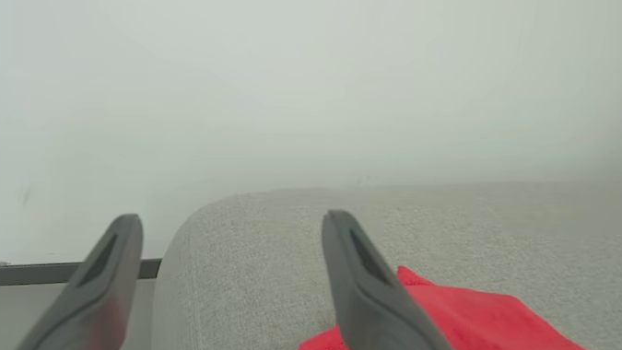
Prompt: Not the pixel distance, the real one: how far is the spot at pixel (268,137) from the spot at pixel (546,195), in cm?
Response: I'd say 38.3 centimeters.

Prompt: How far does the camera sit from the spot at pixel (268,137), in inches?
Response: Roughly 29.2 inches.

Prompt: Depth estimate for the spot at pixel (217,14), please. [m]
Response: It's about 0.618 meters away.

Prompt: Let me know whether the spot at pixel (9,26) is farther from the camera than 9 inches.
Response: Yes

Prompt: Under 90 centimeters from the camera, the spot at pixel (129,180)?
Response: Yes

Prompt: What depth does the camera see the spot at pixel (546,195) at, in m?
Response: 0.516 meters from the camera.

